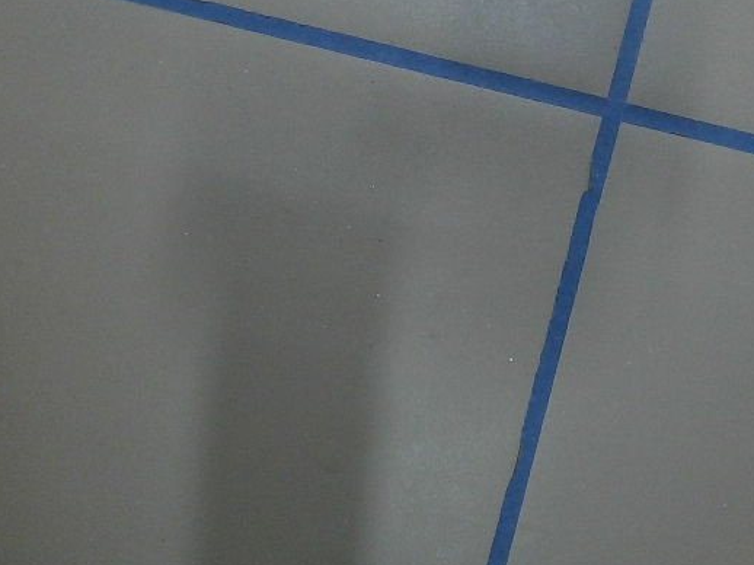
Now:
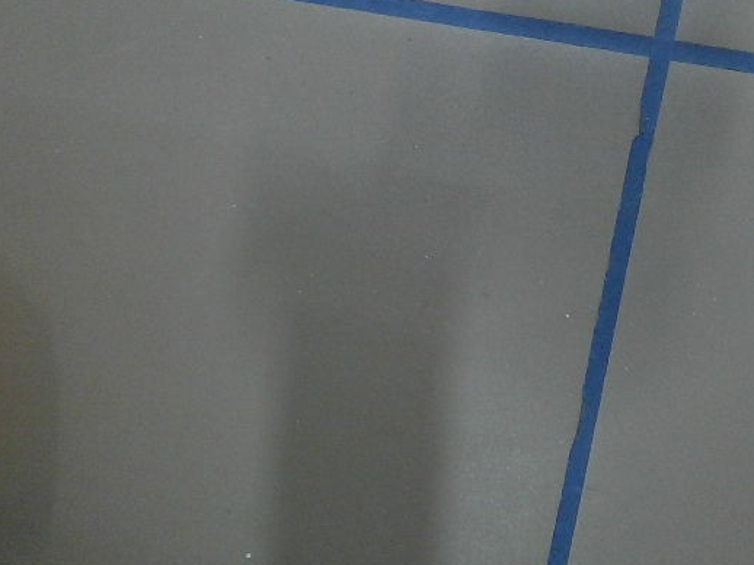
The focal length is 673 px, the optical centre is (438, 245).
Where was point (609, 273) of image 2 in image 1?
[552, 320]
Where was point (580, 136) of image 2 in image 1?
[532, 187]
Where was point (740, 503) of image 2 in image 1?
[664, 546]
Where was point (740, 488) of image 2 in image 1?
[664, 532]
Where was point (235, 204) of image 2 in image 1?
[185, 232]
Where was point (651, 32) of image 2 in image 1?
[605, 94]
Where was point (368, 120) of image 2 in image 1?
[327, 157]
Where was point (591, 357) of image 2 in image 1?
[531, 401]
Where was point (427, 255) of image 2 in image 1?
[377, 294]
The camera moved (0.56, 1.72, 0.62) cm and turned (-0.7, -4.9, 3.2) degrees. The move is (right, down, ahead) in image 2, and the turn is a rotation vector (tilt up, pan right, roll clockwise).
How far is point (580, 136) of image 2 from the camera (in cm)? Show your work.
Same point in image 1: (532, 187)
Lens distortion: small
With the camera's turn undone = (532, 187) rotated by (0.7, 4.9, -3.2) degrees = (588, 171)
Disparity in y = 171 - 136 = 35 px
Pixels from centre = 171 - 245 = -74 px
Depth = (focal length * move down - pixels from centre * move ahead) / disparity = (673 * 1.72 - (-74) * 0.62) / 35 = (1157.56 - (-45.88)) / 35 = 1203.44 / 35 = 34.4 cm
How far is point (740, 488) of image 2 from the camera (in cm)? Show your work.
Same point in image 1: (664, 532)
Lens distortion: small
With the camera's turn undone = (664, 532) rotated by (0.7, 4.9, -3.2) degrees = (745, 517)
Disparity in y = 517 - 488 = 29 px
Pixels from centre = 517 - 245 = 272 px
Depth = (focal length * move down - pixels from centre * move ahead) / disparity = (673 * 1.72 - 272 * 0.62) / 29 = (1157.56 - 168.64) / 29 = 988.92 / 29 = 34.1 cm
